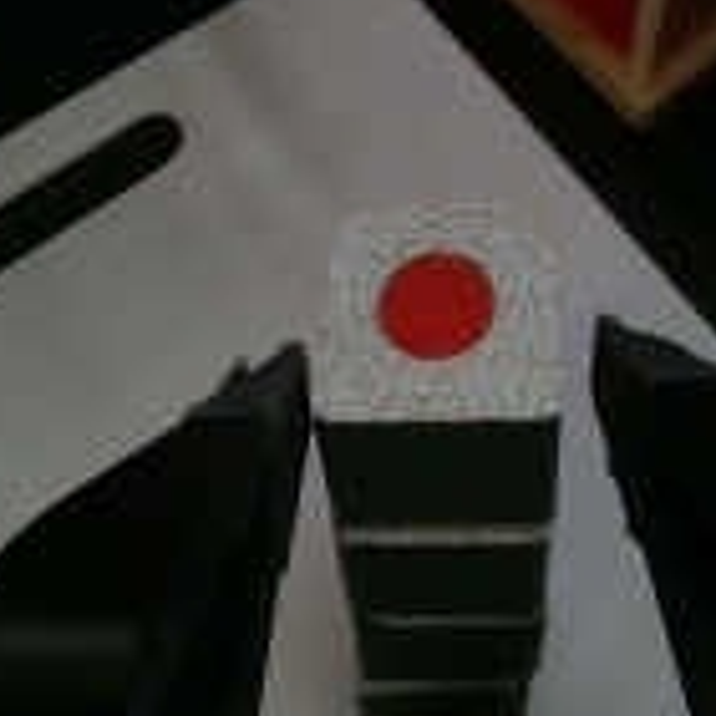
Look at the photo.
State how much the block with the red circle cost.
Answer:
I can't tell its price from the photo.
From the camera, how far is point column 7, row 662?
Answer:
~75 millimeters.
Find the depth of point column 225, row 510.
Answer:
~99 millimeters.
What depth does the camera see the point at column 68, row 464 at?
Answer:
~242 millimeters.
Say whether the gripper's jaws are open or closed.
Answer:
Open
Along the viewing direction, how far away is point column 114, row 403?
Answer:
~251 millimeters.
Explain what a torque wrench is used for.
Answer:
It tightens bolts or nuts to a specific, controlled torque.
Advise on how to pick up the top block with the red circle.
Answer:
Grip its sides gently and lift straight up
